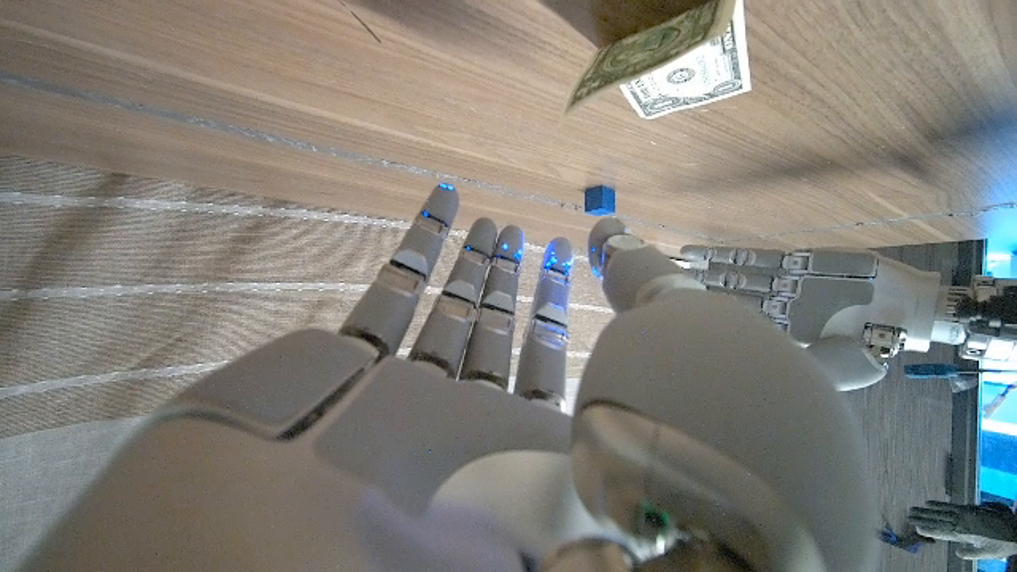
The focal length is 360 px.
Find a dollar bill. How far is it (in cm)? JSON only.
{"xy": [704, 77], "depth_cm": 20.8}
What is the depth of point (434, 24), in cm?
18.3
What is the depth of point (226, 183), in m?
0.483
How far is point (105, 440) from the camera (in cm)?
47.7
